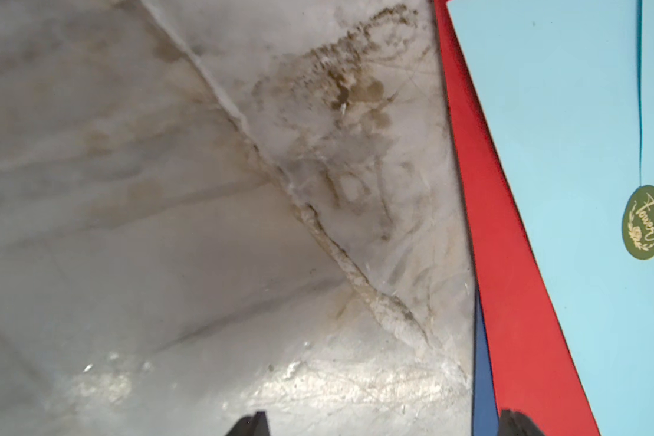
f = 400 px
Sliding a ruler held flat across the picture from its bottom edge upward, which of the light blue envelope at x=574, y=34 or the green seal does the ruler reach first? the green seal
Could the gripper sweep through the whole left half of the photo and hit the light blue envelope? no
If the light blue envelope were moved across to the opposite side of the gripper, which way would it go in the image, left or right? left
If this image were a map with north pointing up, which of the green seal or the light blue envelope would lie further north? the light blue envelope
